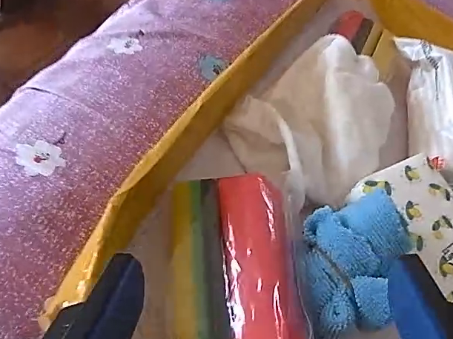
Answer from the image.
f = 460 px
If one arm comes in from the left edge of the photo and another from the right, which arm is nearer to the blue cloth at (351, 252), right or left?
Right
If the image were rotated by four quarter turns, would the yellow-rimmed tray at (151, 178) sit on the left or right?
Left
